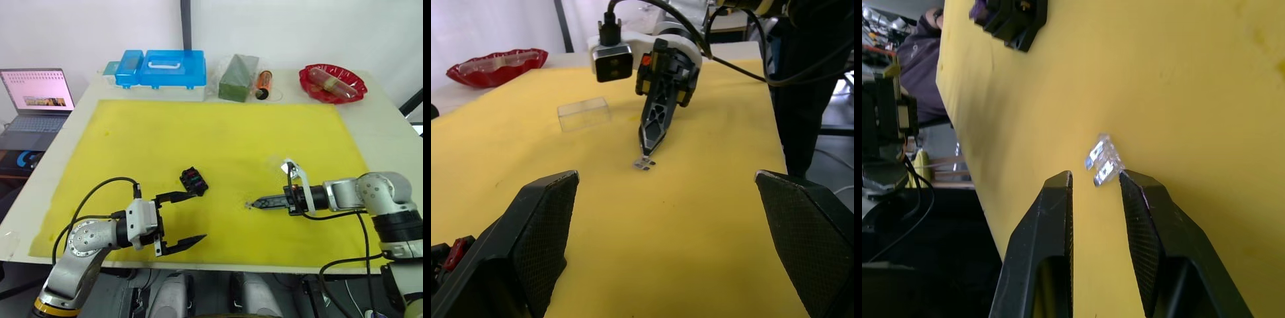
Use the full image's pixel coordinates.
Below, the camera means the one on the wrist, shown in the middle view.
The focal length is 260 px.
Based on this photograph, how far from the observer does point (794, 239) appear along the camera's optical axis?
7.7cm

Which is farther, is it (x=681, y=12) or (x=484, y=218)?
(x=681, y=12)

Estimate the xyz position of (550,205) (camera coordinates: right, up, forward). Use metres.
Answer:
(-0.026, -0.013, 0.073)

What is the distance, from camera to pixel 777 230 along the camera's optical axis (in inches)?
3.43

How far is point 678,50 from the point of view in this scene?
26.8 cm

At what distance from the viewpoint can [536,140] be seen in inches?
12.72

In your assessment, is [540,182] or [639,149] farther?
[639,149]

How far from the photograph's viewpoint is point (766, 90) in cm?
36.7

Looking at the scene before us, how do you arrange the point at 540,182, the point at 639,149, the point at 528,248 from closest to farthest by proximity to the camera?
the point at 528,248, the point at 540,182, the point at 639,149

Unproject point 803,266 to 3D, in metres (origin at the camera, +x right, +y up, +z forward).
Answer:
(0.045, -0.030, 0.073)

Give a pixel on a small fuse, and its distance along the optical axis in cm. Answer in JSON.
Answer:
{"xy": [643, 163], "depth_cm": 24.9}

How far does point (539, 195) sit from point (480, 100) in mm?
535

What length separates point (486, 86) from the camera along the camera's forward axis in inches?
24.67

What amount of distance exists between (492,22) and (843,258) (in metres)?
1.11

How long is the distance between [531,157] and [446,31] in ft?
2.46

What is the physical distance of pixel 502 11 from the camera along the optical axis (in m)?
0.92

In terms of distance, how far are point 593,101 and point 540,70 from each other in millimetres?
372

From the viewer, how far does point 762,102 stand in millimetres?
335

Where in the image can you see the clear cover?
(583, 112)
